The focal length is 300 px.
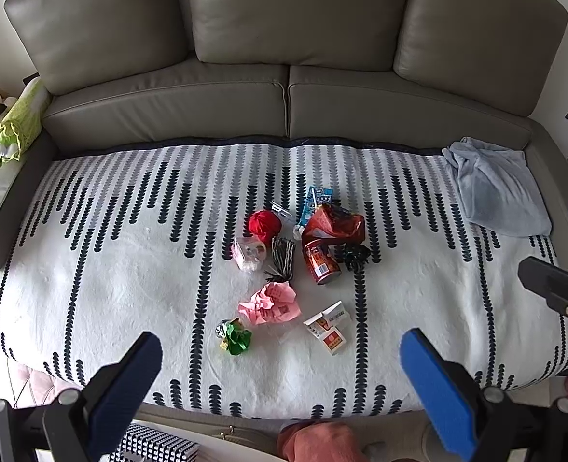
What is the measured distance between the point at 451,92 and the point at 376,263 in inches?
24.44

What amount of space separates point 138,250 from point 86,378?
37.4 centimetres

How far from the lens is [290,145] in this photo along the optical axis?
92.1 cm

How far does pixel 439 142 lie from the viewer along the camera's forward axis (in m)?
0.89

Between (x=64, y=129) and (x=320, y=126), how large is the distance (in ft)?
3.01

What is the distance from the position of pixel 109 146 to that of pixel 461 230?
1203 mm

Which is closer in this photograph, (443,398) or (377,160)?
(443,398)

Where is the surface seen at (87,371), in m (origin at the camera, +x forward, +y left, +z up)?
(0.568, 0.502, -0.347)

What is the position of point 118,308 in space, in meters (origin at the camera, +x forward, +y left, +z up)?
(0.636, 0.411, -0.185)

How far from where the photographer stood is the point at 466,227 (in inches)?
29.35

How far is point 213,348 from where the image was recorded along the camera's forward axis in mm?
610

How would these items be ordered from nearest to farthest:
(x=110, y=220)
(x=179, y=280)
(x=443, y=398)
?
(x=443, y=398) → (x=179, y=280) → (x=110, y=220)

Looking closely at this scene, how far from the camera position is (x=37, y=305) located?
62.3 cm

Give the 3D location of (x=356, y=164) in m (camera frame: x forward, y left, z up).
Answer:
(0.860, -0.219, 0.201)

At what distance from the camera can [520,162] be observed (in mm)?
829

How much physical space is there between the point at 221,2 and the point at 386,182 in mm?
692

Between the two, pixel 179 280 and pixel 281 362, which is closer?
pixel 281 362

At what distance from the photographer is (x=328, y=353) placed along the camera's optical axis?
61.1 centimetres

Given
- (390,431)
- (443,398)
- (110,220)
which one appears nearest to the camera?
(443,398)

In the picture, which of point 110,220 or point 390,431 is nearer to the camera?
point 110,220

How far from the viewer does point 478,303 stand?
0.64 metres

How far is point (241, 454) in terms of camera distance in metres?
0.52

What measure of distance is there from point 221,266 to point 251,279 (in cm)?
7.9
